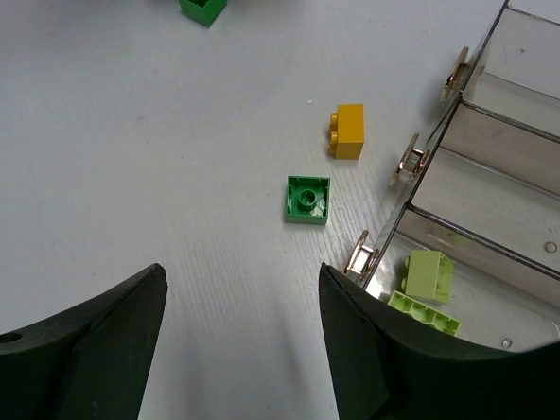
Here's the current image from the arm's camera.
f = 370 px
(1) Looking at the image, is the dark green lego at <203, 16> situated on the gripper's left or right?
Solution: left
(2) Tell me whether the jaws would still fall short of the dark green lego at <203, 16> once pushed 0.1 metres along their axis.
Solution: yes
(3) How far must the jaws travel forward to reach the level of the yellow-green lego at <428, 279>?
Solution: 5 centimetres
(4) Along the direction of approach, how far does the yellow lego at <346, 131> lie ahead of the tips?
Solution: 15 centimetres
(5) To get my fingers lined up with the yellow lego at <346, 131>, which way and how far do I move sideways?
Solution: 7 centimetres to the right
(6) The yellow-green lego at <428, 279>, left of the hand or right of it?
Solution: right
